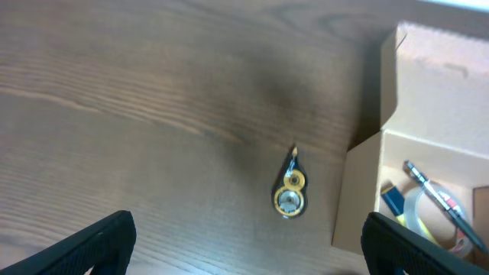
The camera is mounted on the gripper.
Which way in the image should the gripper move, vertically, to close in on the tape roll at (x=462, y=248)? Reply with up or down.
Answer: Down
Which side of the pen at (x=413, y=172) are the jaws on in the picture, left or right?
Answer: Left
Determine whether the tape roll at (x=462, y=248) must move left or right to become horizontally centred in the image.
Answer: Left
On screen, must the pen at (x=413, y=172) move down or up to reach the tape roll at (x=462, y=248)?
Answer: Down
